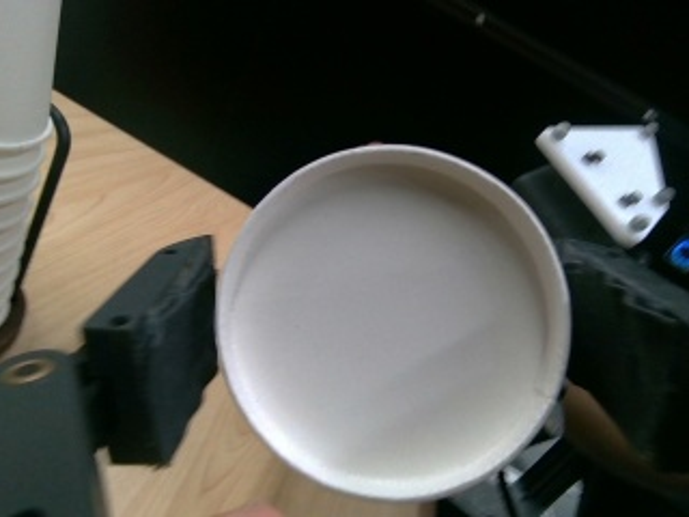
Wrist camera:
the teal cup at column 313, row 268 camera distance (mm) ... teal cup not found
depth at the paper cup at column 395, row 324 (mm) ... 94
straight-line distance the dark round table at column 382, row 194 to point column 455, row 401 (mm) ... dark round table not found
